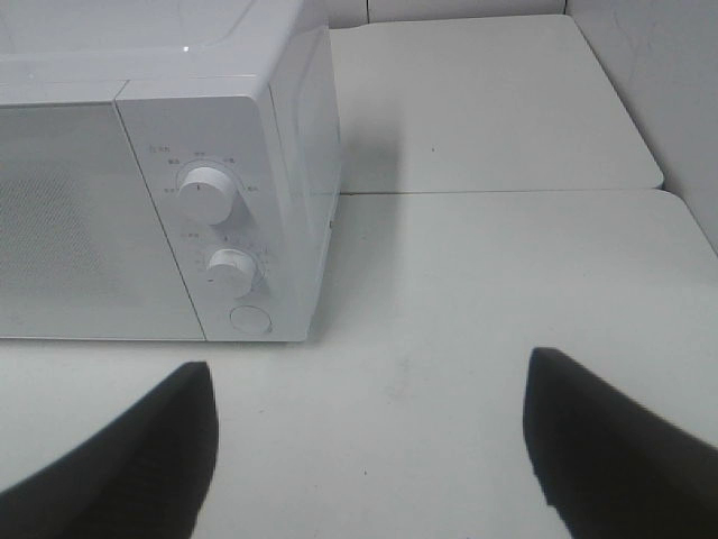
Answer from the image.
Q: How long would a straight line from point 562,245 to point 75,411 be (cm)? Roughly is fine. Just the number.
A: 46
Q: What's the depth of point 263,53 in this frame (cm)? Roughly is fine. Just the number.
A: 36
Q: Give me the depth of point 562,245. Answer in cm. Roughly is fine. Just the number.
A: 56
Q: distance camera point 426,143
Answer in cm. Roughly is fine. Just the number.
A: 70
